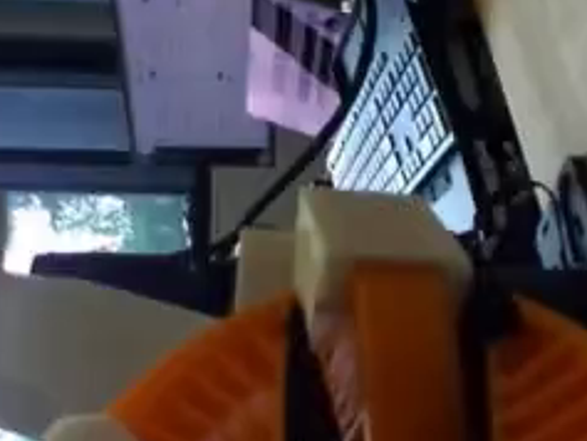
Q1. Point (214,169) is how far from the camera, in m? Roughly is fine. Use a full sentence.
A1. In this image, the depth of point (214,169) is roughly 2.32 m.

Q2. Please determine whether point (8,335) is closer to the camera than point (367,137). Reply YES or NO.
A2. YES

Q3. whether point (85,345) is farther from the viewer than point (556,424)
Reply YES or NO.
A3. YES

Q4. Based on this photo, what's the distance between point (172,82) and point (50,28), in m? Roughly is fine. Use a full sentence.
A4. A string stretched from point (172,82) to point (50,28) would measure 1.24 m.

